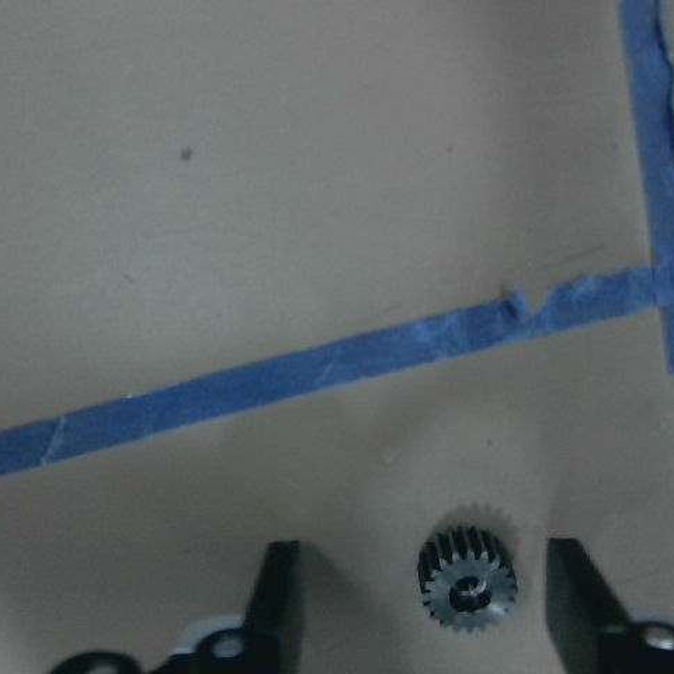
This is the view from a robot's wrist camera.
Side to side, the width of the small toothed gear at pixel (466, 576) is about 0.021m.
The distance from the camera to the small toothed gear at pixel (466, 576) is 0.148m.
